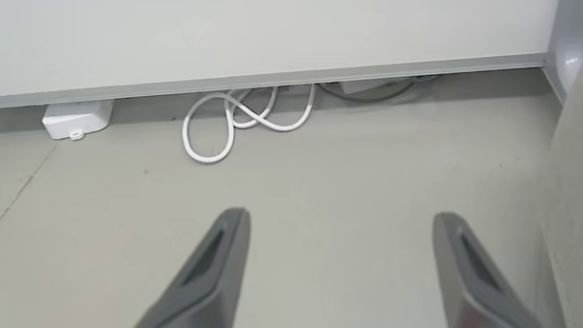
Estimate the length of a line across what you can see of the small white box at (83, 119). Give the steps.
Actual span: about 9.8 cm
Edge pixels: (44, 124), (110, 117)
Span in the image = sqrt((110 - 44)^2 + (124 - 117)^2) = 66 px
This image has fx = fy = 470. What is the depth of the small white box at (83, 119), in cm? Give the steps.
Distance from the camera = focal length * actual span / span in the image = 470 * 9.8 / 66 = 69.8 cm
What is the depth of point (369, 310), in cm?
47.1
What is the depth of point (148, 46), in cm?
61.6
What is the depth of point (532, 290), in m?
0.466
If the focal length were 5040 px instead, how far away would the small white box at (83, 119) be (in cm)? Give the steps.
Distance from the camera = focal length * actual span / span in the image = 5040 * 9.8 / 66 = 748.4 cm
